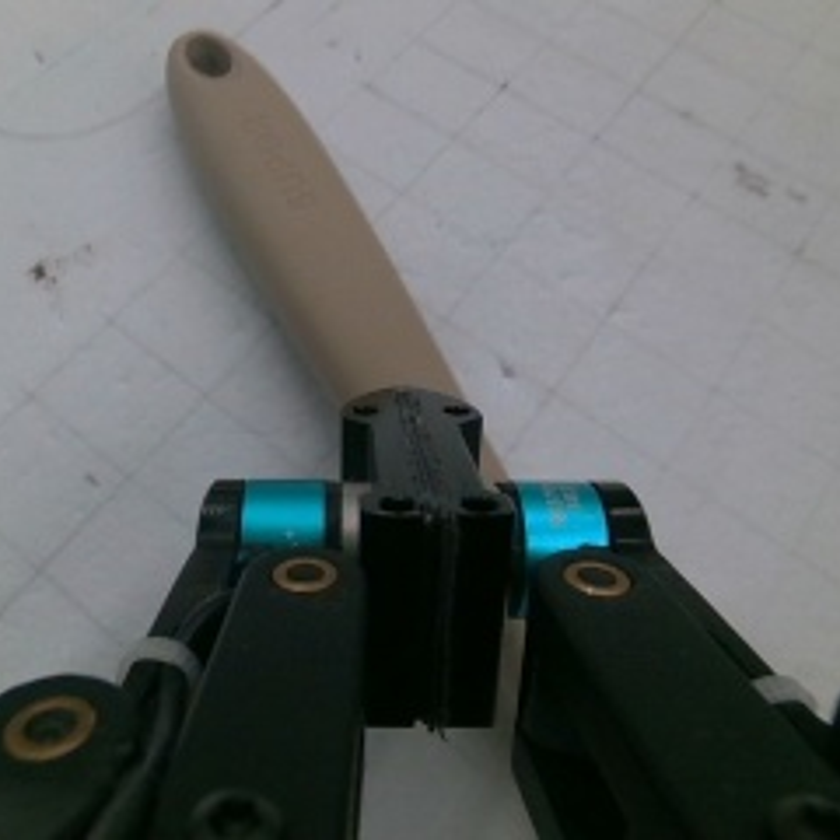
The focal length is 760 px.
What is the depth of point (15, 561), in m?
0.120
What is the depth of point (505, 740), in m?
0.111
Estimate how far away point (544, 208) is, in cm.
15.3
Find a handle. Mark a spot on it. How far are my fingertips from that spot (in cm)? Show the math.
Where the fingertips would meet: pixel (394, 470), depth ≈ 11.4 cm
Handle: pixel (309, 253), depth ≈ 12.6 cm
Forward = object depth - fingertip depth = 12.6 - 11.4 = 1.2 cm
Right of the fingertips ≈ -1.3 cm
Down from the fingertips ≈ -3.5 cm
Straight-line distance = √(forward² + right² + down²) = √(1.2² + (-1.3)² + (-3.5)²) = 3.9 cm
